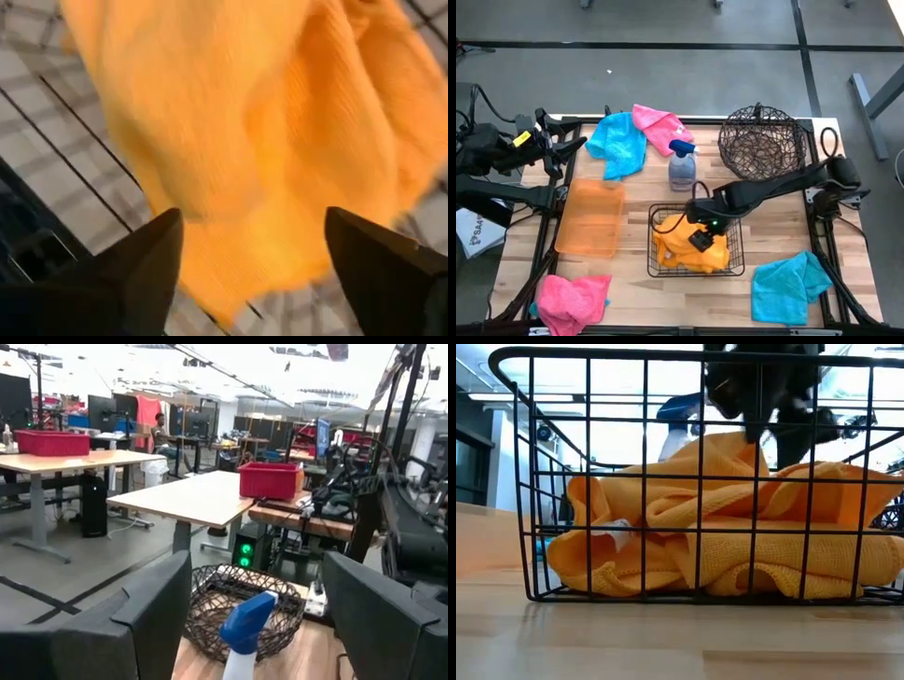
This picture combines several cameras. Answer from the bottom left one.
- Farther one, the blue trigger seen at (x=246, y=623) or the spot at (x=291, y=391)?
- the spot at (x=291, y=391)
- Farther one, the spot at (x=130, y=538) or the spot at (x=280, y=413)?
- the spot at (x=280, y=413)
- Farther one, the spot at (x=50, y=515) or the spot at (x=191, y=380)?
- the spot at (x=191, y=380)
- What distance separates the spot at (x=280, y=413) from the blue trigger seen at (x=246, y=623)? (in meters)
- 5.45m
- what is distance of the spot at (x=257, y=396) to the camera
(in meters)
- 5.38m
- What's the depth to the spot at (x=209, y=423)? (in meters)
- 5.38m
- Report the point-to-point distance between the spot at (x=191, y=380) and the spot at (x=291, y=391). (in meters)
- 1.81m
